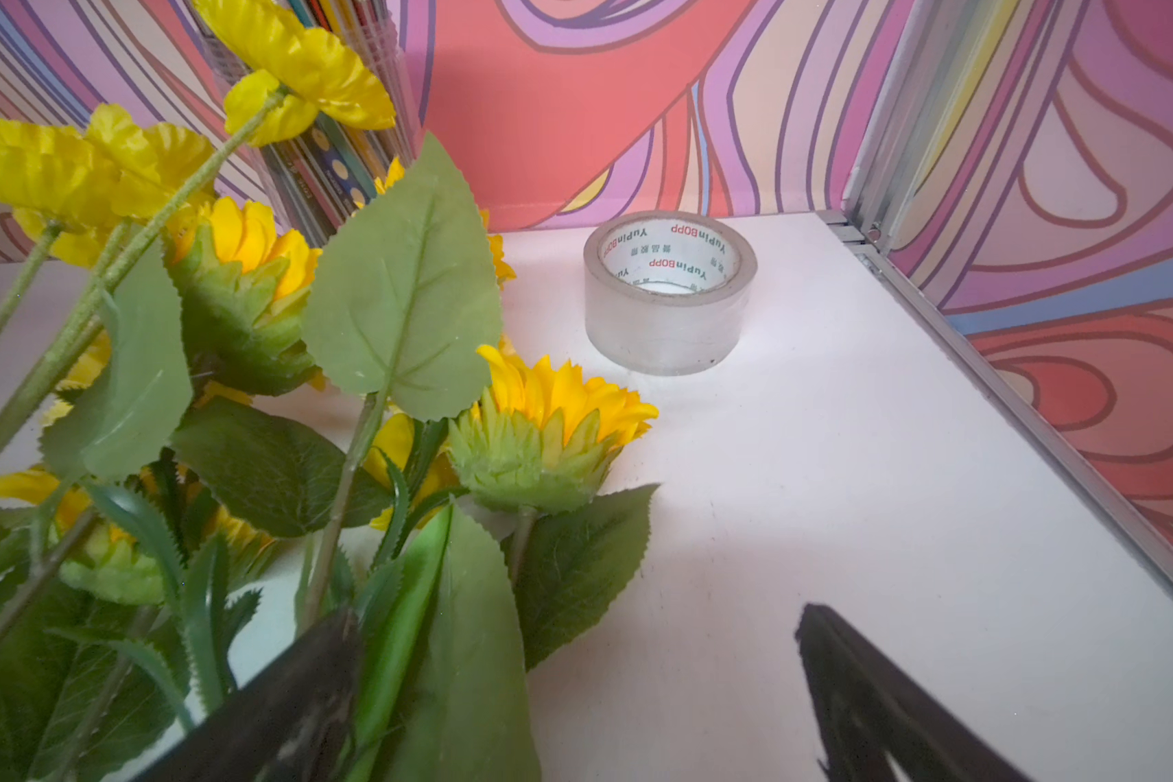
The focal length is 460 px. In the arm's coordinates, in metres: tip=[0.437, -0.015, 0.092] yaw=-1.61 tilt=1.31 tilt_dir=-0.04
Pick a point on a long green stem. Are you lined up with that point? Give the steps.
Long green stem: at (373, 409)
Going straight down, the gripper lands at: (584, 739)
Gap right in the image: about -0.078 m
Gap up in the image: about 0.080 m
Image right, in the arm's axes = (cos(yaw), sin(yaw)) = (cos(-1.61), sin(-1.61)) = (-0.039, -0.999)
Image up, in the arm's axes = (-sin(yaw), cos(yaw)) = (0.999, -0.039)
Move = gap right * image right + gap up * image up = -0.078 * (-0.039, -0.999) + 0.080 * (0.999, -0.039) = (0.083, 0.075) m
New position = tip + move = (0.437, -0.015) + (0.083, 0.075) = (0.520, 0.060) m
Distance to move = sqrt(0.083^2 + 0.075^2) = 0.112 m
Lined up (within 0.02 m)? 0.112 >= 0.02, so no
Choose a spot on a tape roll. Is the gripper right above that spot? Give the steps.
Tape roll: at (670, 265)
Going straight down, the gripper lands at: (584, 739)
Gap right in the image: about 0.057 m
Gap up in the image: about 0.244 m
Image right, in the arm's axes = (cos(yaw), sin(yaw)) = (cos(-1.61), sin(-1.61)) = (-0.039, -0.999)
Image up, in the arm's axes = (-sin(yaw), cos(yaw)) = (0.999, -0.039)
Move = gap right * image right + gap up * image up = 0.057 * (-0.039, -0.999) + 0.244 * (0.999, -0.039) = (0.242, -0.066) m
New position = tip + move = (0.437, -0.015) + (0.242, -0.066) = (0.679, -0.081) m
Distance to move = sqrt(0.242^2 + (-0.066)^2) = 0.251 m
Lined up (within 0.02 m)? 0.251 >= 0.02, so no
